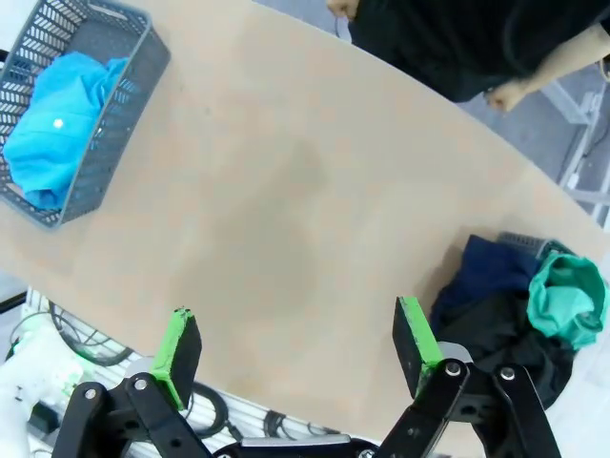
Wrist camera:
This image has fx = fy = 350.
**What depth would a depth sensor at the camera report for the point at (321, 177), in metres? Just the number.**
0.496

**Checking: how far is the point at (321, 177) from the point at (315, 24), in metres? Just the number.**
1.117

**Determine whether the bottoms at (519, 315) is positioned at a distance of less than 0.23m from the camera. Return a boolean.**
False

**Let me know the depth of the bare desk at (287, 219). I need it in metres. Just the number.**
0.500

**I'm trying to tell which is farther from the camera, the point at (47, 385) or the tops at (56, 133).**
point at (47, 385)

